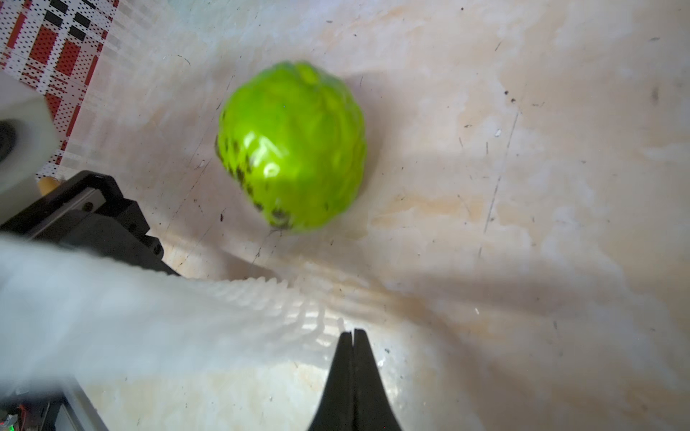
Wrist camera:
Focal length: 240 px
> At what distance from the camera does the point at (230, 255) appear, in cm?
About 19.5 centimetres.
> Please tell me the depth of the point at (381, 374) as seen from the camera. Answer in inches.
4.9 inches, roughly.
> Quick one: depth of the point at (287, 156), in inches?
Estimated at 4.1 inches.
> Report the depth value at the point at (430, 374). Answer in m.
Looks like 0.116 metres.
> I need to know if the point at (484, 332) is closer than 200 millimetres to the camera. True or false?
True.
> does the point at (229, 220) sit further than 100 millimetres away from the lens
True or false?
True.
